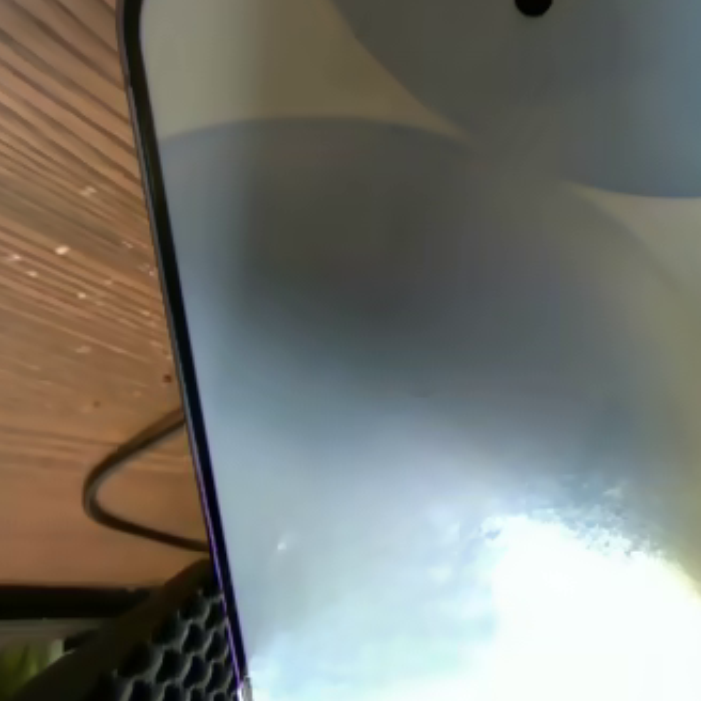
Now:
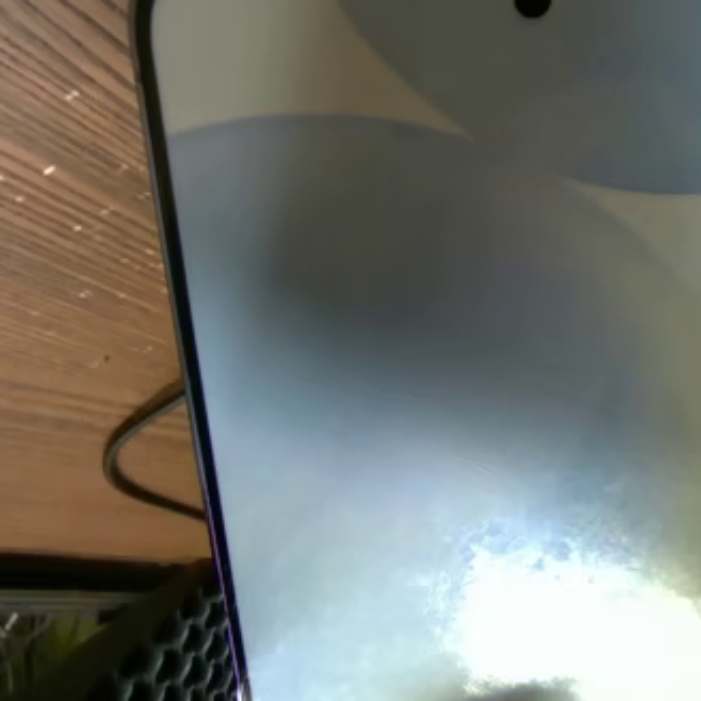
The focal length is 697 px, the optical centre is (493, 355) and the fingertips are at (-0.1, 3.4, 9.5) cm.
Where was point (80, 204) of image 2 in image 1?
[86, 276]
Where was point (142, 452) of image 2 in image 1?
[122, 485]
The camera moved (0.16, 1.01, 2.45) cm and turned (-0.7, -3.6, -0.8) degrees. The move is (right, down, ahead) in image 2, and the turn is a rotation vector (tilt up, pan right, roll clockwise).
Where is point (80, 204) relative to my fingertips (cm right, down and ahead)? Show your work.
In image 1: (86, 276)
Lens distortion: small
Corrected for the turn = (86, 276) rotated by (0.7, 3.6, 0.8) degrees = (143, 265)
Parallax in x = 143 - 80 = 63 px
Pixels from centre = 143 - 493 = -350 px
Depth = (focal length · move right - pixels from centre · move ahead) / parallax = (697 · 0.16 - (-350) · 2.45) / 63 = (111.52 - (-857.5)) / 63 = 969.02 / 63 = 15.4 cm
Right of the camera = (x - centre x) · depth / focal length = (80 - 493) · 15.4 / 697 = -9.1 cm
Down from the camera = (y - centre y) · depth / focal length = (204 - 355) · 15.4 / 697 = -3.3 cm
Offset = (right, down, depth) - fingertips = (-9.1, -3.3, 15.4) - (-0.1, 3.4, 9.5) = (-9.0, -6.7, 5.9) cm
Between the fingers? no
